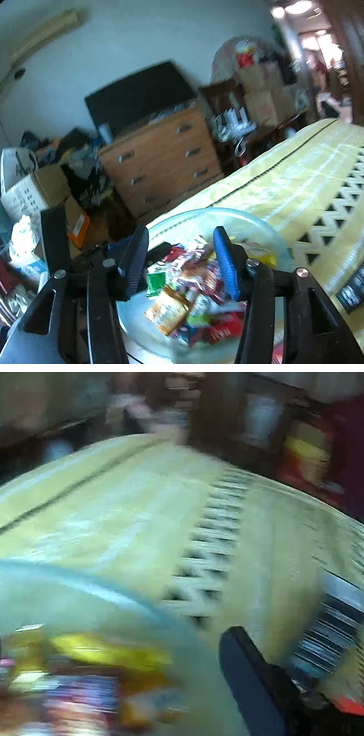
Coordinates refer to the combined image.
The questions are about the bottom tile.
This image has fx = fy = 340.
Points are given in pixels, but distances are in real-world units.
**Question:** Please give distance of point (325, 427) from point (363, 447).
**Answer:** about 0.227 m

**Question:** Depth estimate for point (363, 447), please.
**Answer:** about 1.495 m

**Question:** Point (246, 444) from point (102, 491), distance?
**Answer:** about 1.436 m

